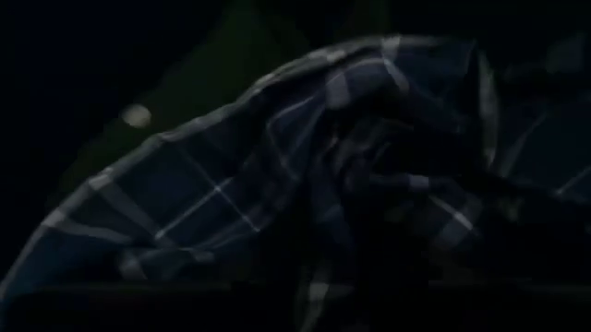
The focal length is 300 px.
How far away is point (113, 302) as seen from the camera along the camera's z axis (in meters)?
0.035

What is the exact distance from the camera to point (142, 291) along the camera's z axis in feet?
0.117

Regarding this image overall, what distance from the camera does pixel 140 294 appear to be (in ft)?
0.116
